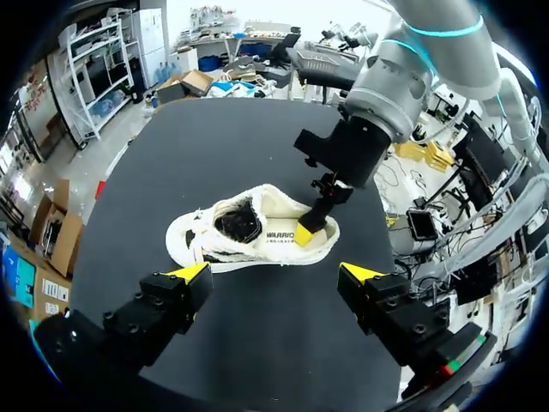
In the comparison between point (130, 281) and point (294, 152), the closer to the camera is point (130, 281).
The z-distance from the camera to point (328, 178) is 195 mm.
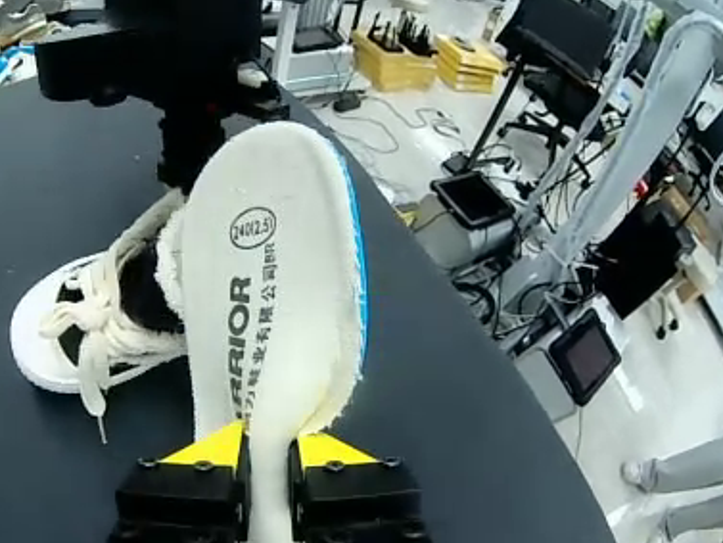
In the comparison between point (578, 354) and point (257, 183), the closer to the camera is point (257, 183).
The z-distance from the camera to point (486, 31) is 3444 mm.
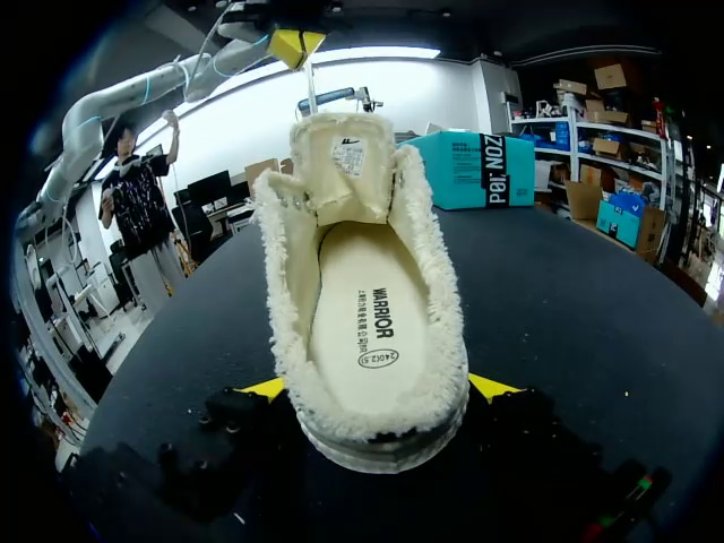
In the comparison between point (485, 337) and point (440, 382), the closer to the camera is point (440, 382).
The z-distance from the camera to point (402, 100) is 2634 mm.
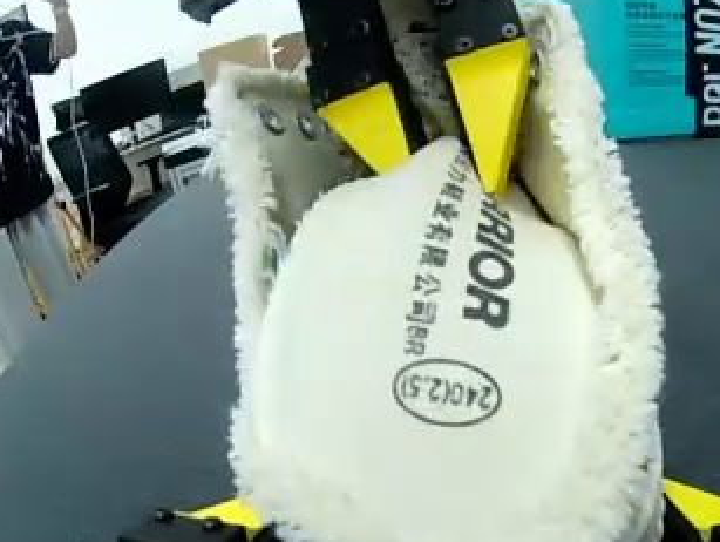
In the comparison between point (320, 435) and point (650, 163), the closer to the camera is point (320, 435).
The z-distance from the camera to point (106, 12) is 2965 mm.
